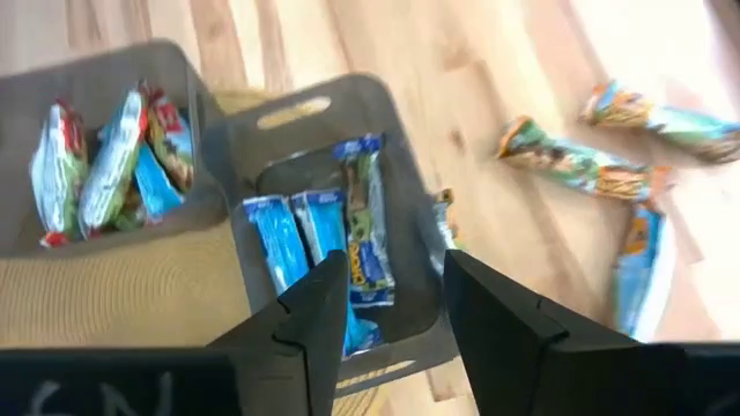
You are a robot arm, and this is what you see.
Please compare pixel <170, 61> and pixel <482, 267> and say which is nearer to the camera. Of pixel <170, 61> and pixel <482, 267>, the lower depth value goes to pixel <482, 267>.
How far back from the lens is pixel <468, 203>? The depth at pixel <468, 203> is 0.318 m.
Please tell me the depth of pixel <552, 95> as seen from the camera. The depth at pixel <552, 95> is 0.333 m.
